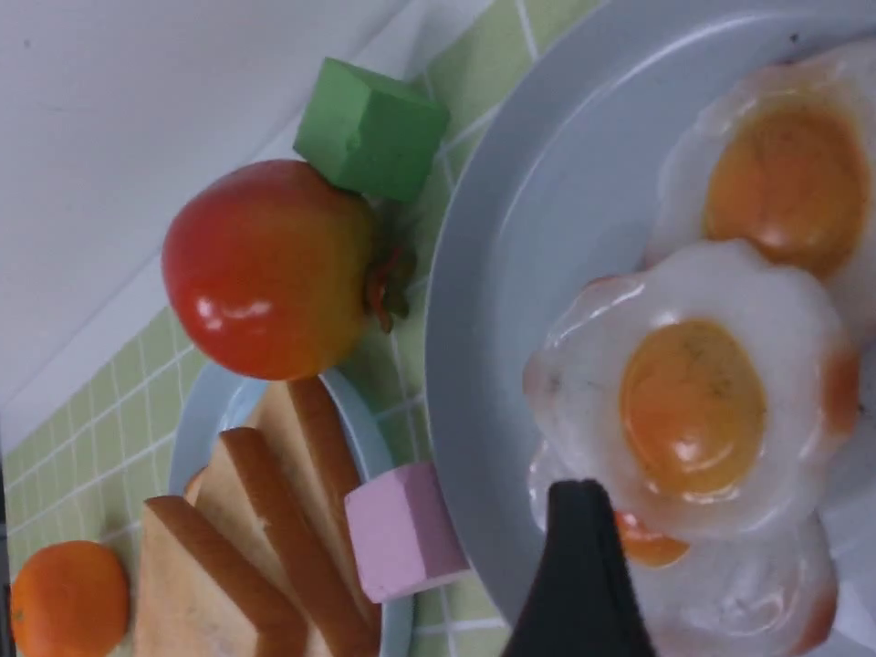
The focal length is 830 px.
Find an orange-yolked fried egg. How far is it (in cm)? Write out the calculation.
Pixel: (693, 368)
Endpoints: (631, 513), (761, 257)
Size in the image = sqrt((761 - 631)^2 + (513 - 257)^2) = 287 px
Physical size: about 6.9 cm
Distance from the camera = focal length * physical size / size in the image = 830 * 6.9 / 287 = 20.0 cm
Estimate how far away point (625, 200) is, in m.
0.224
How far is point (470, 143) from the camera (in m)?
0.276
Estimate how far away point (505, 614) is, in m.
0.233
